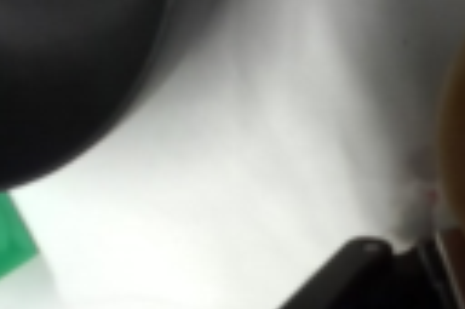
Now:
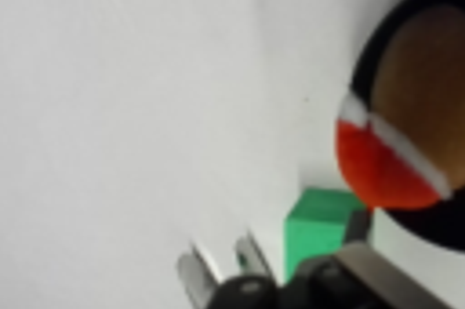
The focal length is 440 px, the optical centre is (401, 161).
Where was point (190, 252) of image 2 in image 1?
out of view
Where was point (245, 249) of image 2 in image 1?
out of view
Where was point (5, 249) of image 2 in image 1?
out of view
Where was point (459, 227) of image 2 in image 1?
out of view
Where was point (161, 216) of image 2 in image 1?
out of view
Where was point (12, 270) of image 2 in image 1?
out of view
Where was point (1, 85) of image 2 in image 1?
out of view
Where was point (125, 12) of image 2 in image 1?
out of view
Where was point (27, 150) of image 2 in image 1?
out of view
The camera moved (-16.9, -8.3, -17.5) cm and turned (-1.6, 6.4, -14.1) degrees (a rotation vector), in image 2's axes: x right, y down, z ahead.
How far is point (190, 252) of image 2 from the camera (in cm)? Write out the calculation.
Match in image 1: out of view, so can't triangulate
Depth by eye ≈ 37.1 cm
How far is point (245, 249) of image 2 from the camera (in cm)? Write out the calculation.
Match in image 1: out of view, so can't triangulate
Depth by eye ≈ 34.9 cm
